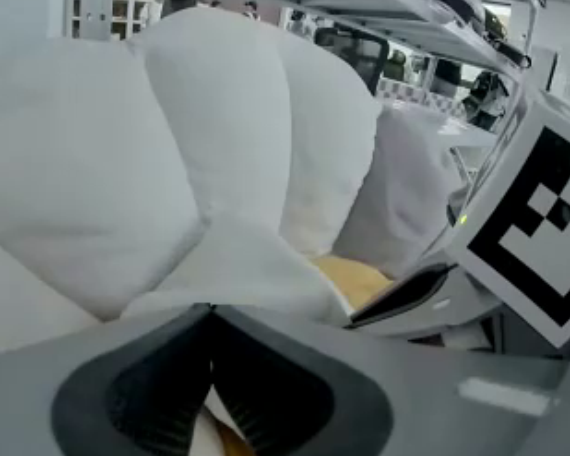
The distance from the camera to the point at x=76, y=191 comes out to 16.0 centimetres.
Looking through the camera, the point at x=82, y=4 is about 24.4 centimetres away.
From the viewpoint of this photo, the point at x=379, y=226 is 48.6 centimetres away.
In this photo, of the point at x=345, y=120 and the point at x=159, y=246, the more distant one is the point at x=345, y=120.
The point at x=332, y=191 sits 44.9 centimetres from the camera.
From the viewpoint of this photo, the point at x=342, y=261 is 48.0 centimetres away.
